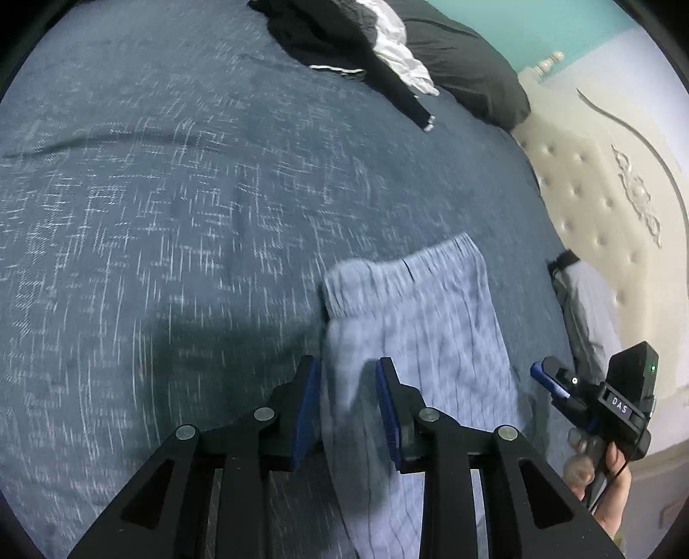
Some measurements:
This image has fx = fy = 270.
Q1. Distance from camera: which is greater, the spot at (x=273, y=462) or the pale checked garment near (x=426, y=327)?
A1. The pale checked garment near (x=426, y=327) is the farther one.

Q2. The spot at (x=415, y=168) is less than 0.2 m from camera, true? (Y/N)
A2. N

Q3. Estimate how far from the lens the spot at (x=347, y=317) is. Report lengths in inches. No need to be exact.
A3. About 5 in from the camera.

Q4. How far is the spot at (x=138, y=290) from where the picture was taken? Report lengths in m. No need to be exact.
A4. It's about 0.09 m away.

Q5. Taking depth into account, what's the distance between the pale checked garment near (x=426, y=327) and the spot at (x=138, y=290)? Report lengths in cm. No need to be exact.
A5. Somewhere around 17 cm.

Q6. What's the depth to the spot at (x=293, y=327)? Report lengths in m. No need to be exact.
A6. That's 0.14 m.

